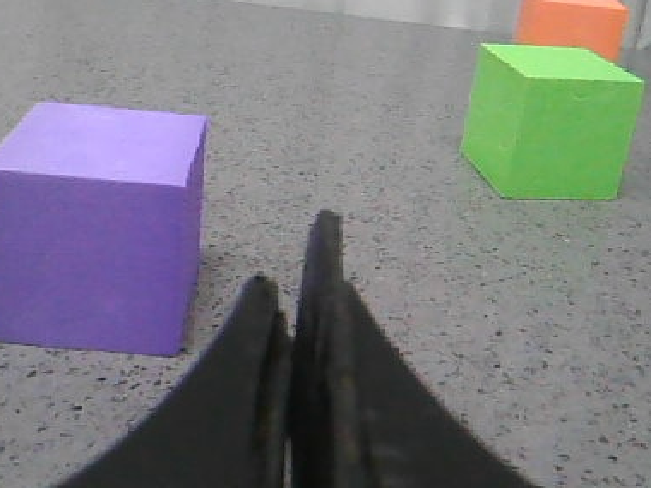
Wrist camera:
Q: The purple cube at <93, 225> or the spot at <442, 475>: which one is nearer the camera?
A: The spot at <442, 475>
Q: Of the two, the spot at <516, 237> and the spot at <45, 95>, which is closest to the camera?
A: The spot at <516, 237>
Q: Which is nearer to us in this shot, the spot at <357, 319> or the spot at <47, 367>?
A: The spot at <357, 319>
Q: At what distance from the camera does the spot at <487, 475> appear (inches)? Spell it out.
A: Three inches
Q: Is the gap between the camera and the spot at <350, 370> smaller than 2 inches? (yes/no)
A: No
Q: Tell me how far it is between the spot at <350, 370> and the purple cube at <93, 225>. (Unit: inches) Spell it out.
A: Seven inches
